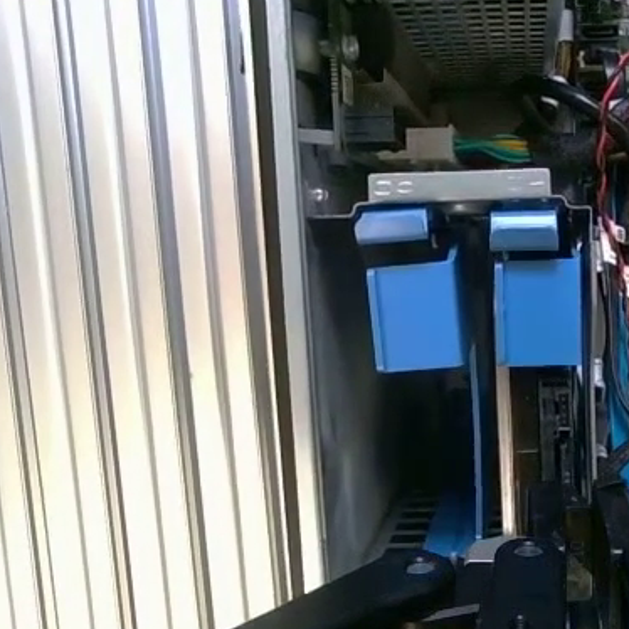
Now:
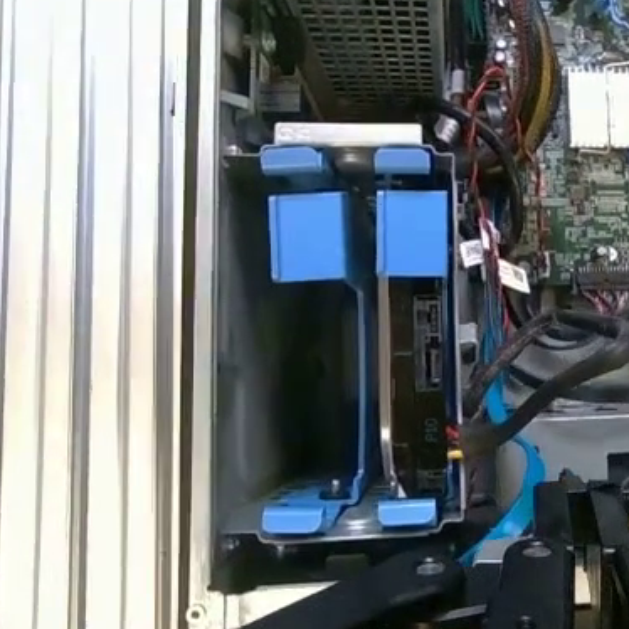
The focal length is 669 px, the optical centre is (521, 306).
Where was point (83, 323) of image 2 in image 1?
[172, 316]
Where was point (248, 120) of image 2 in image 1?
[332, 151]
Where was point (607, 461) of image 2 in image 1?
out of view
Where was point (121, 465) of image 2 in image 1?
[225, 459]
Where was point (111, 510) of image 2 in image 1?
[220, 503]
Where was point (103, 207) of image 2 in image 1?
[178, 189]
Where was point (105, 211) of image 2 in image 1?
[180, 193]
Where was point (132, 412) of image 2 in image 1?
[229, 407]
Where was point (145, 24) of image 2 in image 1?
out of view
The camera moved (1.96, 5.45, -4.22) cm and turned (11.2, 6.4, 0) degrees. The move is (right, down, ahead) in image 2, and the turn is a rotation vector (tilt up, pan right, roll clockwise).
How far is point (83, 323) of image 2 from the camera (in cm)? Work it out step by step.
Match in image 1: (172, 316)
Lens distortion: too large to triangulate
Depth by eye ≈ 32.7 cm
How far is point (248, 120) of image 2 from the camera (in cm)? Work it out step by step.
Match in image 1: (332, 151)
Lens distortion: small
With the camera's turn undone = (332, 151) rotated by (-11.2, -6.4, 0) degrees = (254, 281)
Disparity in y = 281 - 120 = 161 px
Pixels from centre = 281 - 306 = -25 px
Depth = (focal length * move down - pixels from centre * move ahead) / disparity = (669 * 5.45 - (-25) * (-4.22)) / 161 = (3646.05 - 105.5) / 161 = 3540.55 / 161 = 22.0 cm
